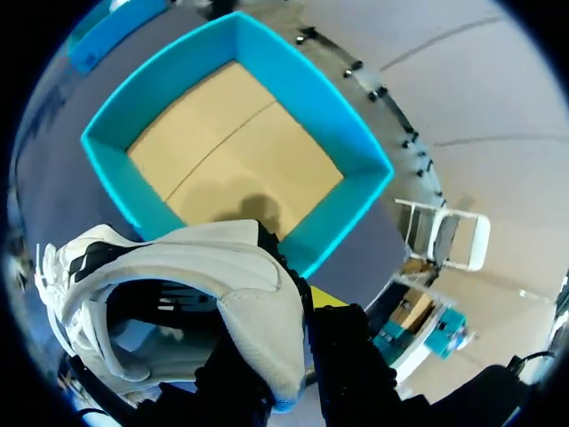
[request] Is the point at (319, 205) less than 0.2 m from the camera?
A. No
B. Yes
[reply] A. No
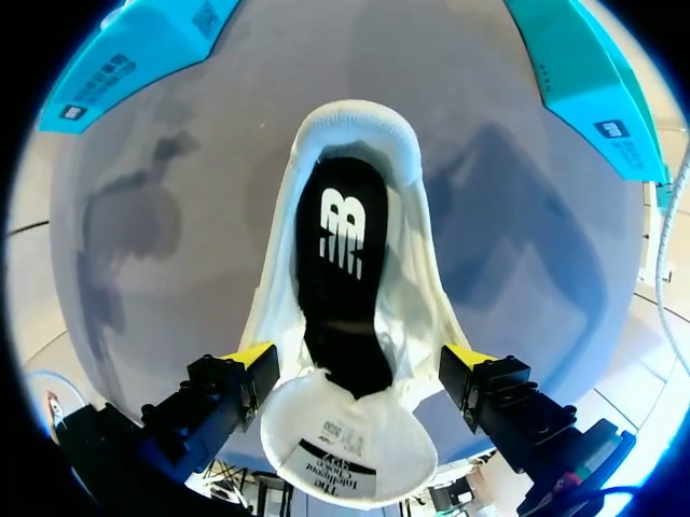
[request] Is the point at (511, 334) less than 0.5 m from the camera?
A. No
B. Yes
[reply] B. Yes
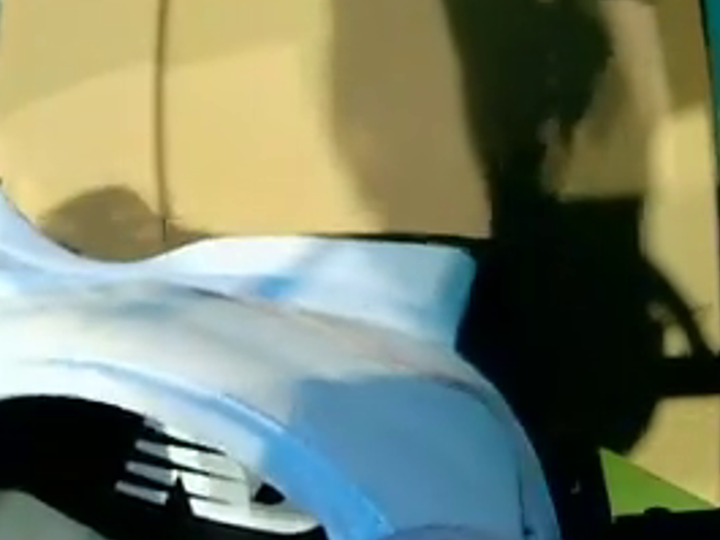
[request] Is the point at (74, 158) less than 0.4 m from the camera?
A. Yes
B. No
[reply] A. Yes
